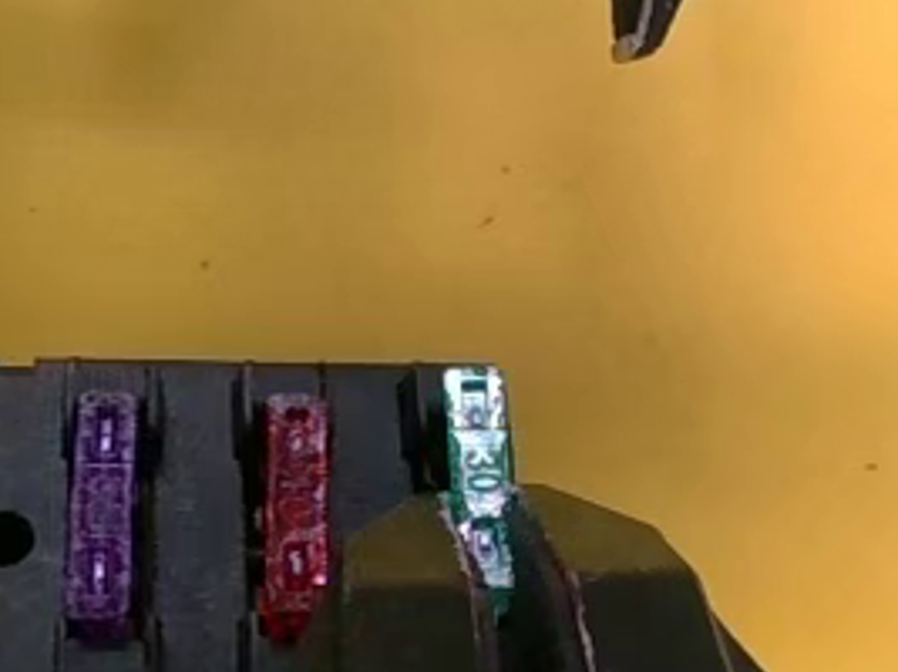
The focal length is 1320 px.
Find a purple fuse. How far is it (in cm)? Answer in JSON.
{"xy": [102, 475], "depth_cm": 11.2}
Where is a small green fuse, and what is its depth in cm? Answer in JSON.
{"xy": [482, 458], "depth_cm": 11.4}
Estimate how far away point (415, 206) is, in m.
0.160
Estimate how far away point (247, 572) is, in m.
0.114
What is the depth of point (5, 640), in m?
0.110
